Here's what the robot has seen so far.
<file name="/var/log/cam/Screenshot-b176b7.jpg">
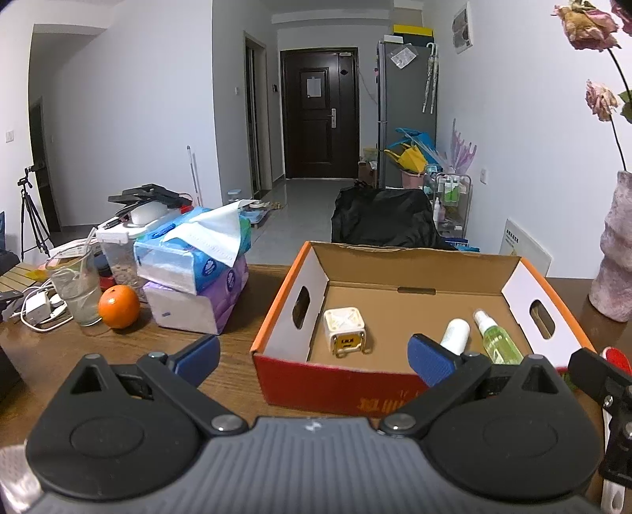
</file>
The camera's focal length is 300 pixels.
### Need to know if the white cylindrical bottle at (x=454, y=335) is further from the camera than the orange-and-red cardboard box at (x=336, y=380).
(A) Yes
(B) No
A

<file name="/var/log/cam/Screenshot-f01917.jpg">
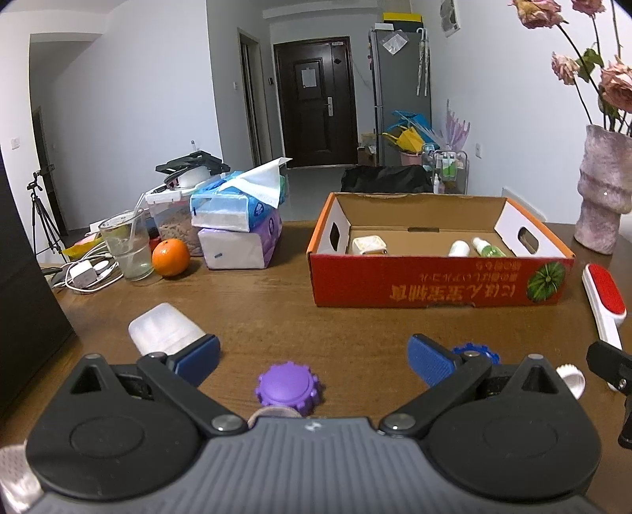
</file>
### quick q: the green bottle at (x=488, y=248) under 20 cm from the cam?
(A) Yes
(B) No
B

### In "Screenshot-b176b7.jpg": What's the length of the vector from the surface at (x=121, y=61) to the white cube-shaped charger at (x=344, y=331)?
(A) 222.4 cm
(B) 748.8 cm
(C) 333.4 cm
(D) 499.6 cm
C

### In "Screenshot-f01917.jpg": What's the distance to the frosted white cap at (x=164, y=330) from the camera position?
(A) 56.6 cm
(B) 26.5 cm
B

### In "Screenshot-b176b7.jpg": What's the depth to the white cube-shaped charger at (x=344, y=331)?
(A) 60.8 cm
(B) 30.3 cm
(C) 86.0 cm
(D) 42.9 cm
B

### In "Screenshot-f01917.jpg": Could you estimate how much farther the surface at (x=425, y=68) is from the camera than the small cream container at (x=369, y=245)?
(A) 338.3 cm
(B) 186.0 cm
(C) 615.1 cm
B

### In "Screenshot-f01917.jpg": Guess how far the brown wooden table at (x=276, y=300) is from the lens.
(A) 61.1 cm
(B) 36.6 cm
B

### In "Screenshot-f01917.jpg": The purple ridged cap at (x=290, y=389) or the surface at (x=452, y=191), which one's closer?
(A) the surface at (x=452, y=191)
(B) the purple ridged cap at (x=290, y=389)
B

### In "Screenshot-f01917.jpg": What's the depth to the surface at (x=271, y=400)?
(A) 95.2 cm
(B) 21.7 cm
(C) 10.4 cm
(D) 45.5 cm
B

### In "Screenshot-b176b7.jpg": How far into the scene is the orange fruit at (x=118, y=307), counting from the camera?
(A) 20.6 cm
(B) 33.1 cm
B

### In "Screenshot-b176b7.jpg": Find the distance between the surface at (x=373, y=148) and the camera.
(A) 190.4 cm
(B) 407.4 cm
B

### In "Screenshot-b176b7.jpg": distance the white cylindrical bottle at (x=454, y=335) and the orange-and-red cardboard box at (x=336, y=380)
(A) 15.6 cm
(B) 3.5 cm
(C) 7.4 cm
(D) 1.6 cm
A

